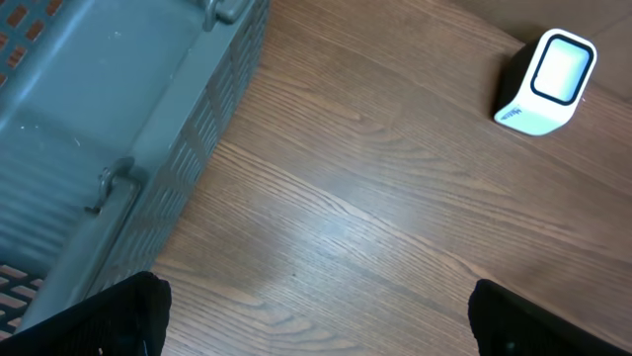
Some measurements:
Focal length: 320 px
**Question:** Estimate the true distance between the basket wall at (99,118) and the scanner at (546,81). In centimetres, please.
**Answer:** 58.9

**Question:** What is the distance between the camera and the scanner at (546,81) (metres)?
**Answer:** 0.437

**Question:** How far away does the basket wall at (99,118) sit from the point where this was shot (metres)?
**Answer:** 0.391

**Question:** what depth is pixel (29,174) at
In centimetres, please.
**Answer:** 36.9

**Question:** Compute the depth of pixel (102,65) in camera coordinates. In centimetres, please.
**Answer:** 40.0

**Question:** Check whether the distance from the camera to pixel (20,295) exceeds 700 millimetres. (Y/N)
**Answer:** N

